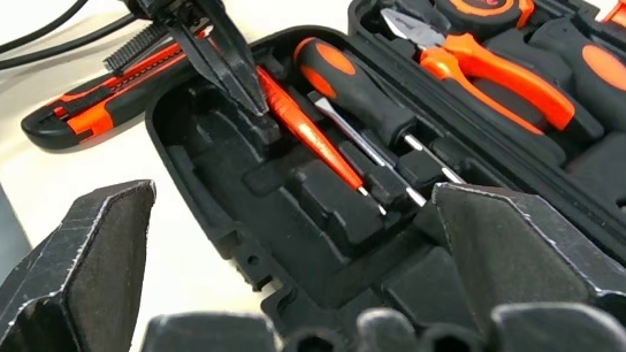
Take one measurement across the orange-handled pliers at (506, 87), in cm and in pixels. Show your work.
Real size ≈ 13.2 cm
Endpoints: (380, 12), (584, 133)
Size in pixels = √((584 − 380)² + (133 − 12)²) = 237 px
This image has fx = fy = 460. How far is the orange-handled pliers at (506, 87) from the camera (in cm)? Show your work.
Distance = focal length × real size ÷ size in pixels = 460 × 13.2 ÷ 237 = 25.6 cm
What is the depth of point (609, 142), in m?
0.221
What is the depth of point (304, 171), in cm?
21.9
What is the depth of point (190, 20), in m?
0.234
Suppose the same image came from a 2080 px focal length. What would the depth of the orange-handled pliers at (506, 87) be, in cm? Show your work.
Distance = focal length × real size ÷ size in pixels = 2080 × 13.2 ÷ 237 = 115.8 cm
